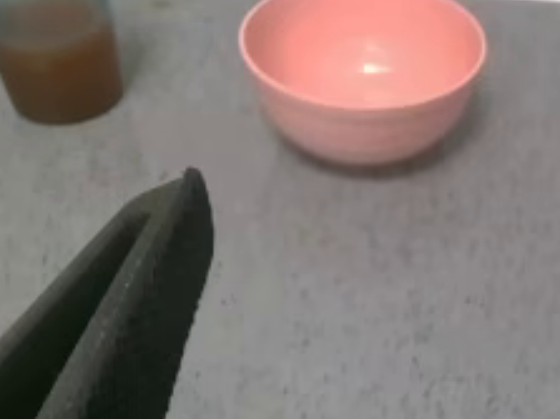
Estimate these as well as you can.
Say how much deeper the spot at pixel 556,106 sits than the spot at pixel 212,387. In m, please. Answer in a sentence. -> It's 0.15 metres farther away.
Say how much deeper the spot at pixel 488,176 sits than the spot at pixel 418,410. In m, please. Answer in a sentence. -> It's 0.12 metres farther away.
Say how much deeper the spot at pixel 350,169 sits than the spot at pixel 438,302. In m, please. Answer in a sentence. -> It's 0.09 metres farther away.
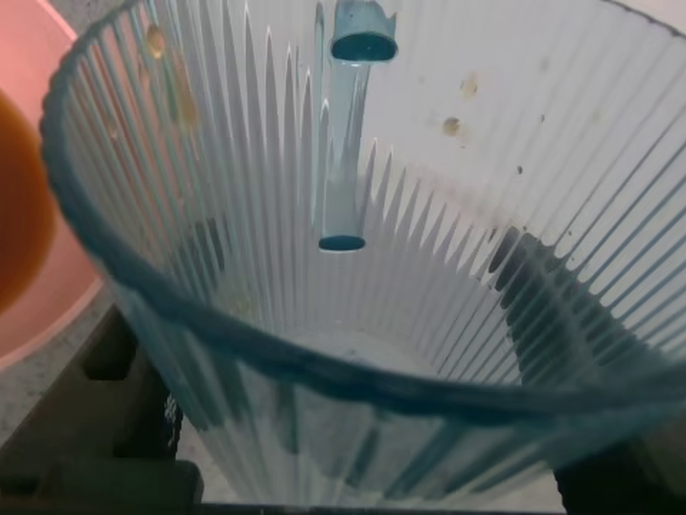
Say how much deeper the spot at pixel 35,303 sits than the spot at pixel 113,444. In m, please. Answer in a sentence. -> It's 0.08 metres farther away.
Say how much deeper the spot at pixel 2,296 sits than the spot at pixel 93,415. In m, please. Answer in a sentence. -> It's 0.08 metres farther away.
